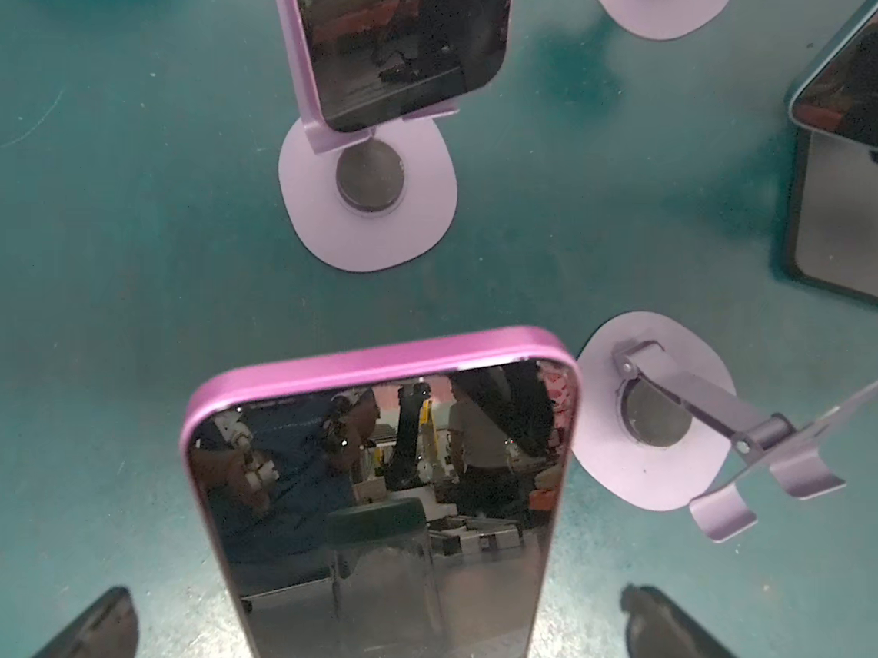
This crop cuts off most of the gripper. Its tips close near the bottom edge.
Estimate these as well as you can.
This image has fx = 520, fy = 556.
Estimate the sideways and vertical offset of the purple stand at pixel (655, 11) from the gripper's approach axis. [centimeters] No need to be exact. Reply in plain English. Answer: To center the purple stand at pixel (655, 11) on the tool axis, the gripper moves 15 cm right and 11 cm up.
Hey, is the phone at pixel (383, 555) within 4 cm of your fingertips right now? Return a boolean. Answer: true
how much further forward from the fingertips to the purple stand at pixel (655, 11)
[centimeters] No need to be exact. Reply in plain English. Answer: For the fingertips to be even with the purple stand at pixel (655, 11), the arm must advance 25 cm.
